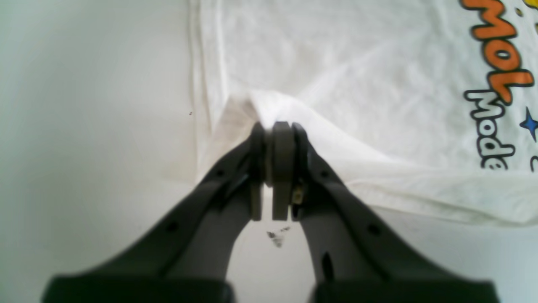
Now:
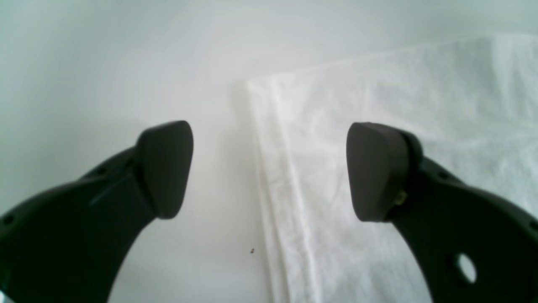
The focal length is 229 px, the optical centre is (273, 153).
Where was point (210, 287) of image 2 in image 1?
[157, 135]
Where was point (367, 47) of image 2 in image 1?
out of view
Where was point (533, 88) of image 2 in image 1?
[390, 19]
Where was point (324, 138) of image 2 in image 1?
[250, 38]
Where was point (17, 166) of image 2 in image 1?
[19, 49]
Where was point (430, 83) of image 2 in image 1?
[322, 10]
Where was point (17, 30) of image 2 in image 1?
out of view
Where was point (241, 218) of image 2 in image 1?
[186, 87]
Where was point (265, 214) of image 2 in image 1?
[203, 85]
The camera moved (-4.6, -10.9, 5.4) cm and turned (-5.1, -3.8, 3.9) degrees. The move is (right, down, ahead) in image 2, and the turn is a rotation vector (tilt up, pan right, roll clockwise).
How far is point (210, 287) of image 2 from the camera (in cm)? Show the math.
Match in image 1: (157, 135)
Lens distortion: small
Without the rotation = (157, 135) rotated by (5.1, 3.8, -3.9) degrees = (173, 122)
Shift in y = 122 - 287 = -165 px
Pixels from centre = 122 - 153 = -31 px
Depth = (focal length * move down - pixels from centre * move ahead) / shift = (229 * (-10.9) - (-31) * 5.4) / (-165) = (-2496.1 - (-167.4)) / (-165) = -2328.7 / (-165) = 14.1 cm
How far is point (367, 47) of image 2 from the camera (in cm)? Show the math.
Match in image 1: out of view, so can't triangulate
Depth ≈ 14.2 cm
